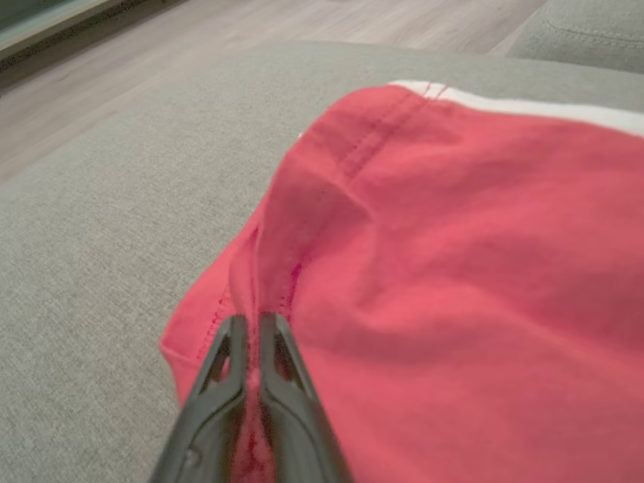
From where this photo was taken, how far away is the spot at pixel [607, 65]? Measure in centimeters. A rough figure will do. 44cm.
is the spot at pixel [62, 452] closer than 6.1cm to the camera No.
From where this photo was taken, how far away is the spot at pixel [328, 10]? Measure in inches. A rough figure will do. 65in.
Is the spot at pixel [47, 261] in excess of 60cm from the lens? No.
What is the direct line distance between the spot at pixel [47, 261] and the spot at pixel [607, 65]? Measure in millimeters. 488mm.
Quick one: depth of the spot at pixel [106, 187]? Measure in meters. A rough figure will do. 0.28m.
